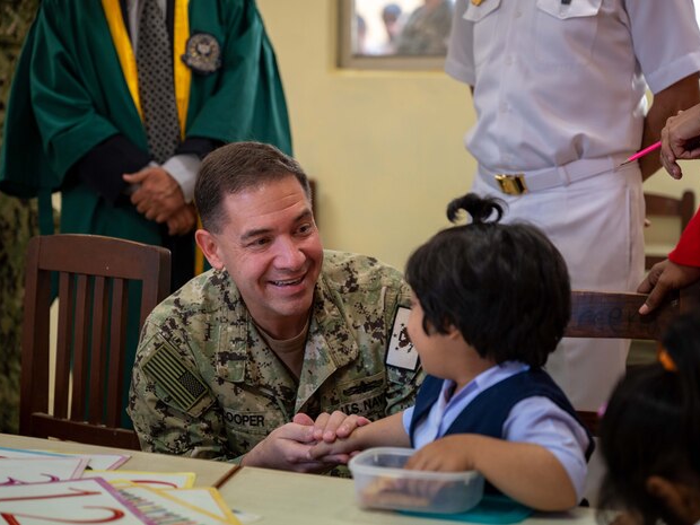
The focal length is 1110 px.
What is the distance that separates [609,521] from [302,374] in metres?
0.76

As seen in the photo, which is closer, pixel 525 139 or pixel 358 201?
pixel 525 139

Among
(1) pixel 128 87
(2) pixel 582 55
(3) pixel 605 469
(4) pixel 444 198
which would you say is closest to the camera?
(3) pixel 605 469

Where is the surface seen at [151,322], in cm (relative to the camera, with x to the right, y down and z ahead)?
(-35, 10, 193)

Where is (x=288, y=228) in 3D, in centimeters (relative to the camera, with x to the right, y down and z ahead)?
(-11, -6, 191)

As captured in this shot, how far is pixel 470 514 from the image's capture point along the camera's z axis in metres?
1.34

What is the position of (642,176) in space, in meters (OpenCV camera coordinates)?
(0.70, -0.20, 2.63)

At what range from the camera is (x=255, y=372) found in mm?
1947

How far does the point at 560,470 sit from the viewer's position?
1296mm

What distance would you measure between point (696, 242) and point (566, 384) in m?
0.81

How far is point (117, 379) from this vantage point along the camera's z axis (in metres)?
2.10

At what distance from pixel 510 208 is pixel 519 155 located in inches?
5.0

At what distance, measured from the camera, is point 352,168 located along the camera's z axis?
14.6 ft

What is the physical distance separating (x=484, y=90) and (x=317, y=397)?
101 cm

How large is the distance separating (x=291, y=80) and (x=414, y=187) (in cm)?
67

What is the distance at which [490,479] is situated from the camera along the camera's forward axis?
1.30m

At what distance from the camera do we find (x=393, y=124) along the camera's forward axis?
437cm

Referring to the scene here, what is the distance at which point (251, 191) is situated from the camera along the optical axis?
1.91m

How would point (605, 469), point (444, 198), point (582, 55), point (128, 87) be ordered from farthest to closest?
point (444, 198), point (128, 87), point (582, 55), point (605, 469)

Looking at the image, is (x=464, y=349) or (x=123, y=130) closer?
(x=464, y=349)

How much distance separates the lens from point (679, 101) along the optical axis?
248 cm

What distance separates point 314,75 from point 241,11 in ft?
4.48

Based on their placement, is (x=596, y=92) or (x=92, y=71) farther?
(x=92, y=71)
